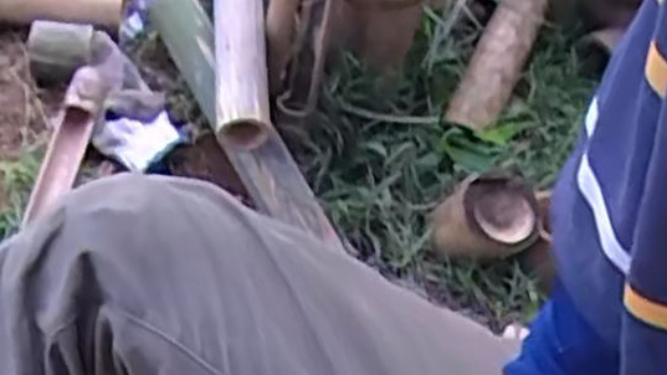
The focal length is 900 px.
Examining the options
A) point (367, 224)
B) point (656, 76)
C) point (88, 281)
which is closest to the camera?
point (656, 76)

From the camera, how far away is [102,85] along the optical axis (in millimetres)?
929

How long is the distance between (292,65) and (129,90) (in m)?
0.178

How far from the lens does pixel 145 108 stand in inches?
37.78

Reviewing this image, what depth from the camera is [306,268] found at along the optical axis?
558 millimetres

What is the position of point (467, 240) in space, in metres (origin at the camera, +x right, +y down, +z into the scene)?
(0.130, 0.051, 0.892)

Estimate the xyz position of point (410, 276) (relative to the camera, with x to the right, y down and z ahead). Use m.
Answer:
(0.076, 0.088, 0.908)

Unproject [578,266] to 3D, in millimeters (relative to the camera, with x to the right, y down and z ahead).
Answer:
(99, 32, 378)

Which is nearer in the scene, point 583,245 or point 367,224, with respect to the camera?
point 583,245

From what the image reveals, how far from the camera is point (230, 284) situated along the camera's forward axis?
1.744ft

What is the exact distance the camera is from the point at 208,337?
50.4 centimetres

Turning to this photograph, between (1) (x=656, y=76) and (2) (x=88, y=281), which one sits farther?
(2) (x=88, y=281)

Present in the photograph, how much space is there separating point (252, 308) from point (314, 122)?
45.9cm

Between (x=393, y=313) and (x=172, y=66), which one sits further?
(x=172, y=66)

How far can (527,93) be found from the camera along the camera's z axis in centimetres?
107.1

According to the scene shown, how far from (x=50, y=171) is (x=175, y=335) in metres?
0.440

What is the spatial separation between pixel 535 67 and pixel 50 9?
578 mm

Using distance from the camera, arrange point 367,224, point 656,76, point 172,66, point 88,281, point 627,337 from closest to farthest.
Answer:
point 656,76 → point 627,337 → point 88,281 → point 367,224 → point 172,66

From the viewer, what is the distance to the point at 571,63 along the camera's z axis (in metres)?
1.091

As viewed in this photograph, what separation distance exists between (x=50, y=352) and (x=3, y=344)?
2.7 cm

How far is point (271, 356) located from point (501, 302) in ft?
1.395

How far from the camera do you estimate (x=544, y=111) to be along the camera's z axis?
1073 mm

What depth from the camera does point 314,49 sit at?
942 mm
